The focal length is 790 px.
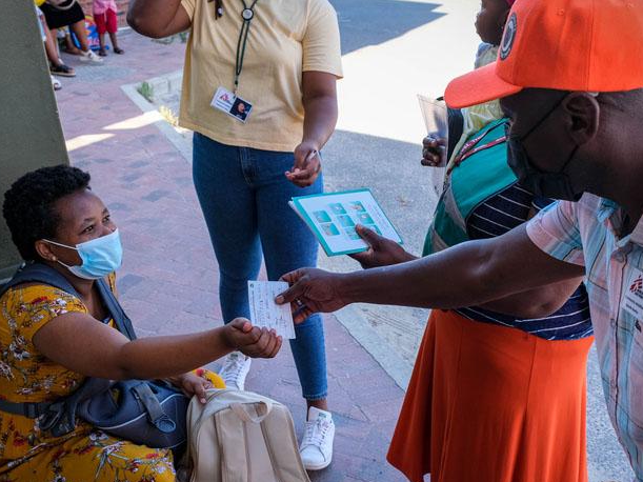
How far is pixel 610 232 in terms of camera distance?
1559mm

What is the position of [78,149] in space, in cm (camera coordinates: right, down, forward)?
(-220, -82, 724)

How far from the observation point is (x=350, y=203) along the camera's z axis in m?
2.90

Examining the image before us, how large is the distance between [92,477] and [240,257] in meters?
1.19

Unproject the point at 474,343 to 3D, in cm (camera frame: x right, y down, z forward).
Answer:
(46, 31, 235)

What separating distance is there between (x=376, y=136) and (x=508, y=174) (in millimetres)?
6153

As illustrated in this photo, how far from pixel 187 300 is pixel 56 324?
2.20 metres

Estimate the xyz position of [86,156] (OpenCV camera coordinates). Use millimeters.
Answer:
(-2088, -753, 7102)

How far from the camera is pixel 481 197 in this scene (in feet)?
7.13

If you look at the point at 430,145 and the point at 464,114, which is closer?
the point at 464,114

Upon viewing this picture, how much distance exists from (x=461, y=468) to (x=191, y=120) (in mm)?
1786

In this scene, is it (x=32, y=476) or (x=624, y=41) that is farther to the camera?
(x=32, y=476)

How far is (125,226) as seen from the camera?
5661 millimetres

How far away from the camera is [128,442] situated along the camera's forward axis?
269 centimetres

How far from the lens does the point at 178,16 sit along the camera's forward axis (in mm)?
3262

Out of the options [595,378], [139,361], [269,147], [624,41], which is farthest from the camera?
[595,378]

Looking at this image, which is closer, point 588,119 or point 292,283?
point 588,119

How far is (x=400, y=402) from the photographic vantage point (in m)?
3.76

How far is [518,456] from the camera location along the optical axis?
2367mm

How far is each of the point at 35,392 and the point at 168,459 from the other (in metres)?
0.49

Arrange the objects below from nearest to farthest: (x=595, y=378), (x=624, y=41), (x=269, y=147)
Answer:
(x=624, y=41), (x=269, y=147), (x=595, y=378)

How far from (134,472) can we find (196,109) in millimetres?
1478

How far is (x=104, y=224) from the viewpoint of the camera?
271 cm
